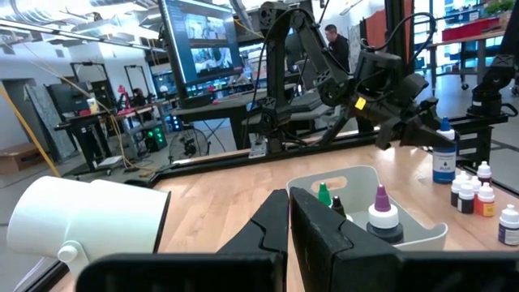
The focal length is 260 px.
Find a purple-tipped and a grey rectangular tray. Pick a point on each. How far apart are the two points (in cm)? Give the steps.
Purple-tipped: at (383, 206), depth ≈ 25.7 cm
Grey rectangular tray: at (415, 242), depth ≈ 23.8 cm
Difference across the image ≈ 3.7 cm
Depth difference = 25.7 - 23.8 = 1.9 cm
Distance = sqrt(difference across the image^2 + depth difference^2) = sqrt(3.7^2 + 1.9^2) = 4.2 cm
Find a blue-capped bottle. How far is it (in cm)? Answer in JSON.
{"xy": [443, 154], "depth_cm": 46.5}
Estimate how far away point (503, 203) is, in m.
0.393
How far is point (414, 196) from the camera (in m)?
0.456
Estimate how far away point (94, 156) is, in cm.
380.2
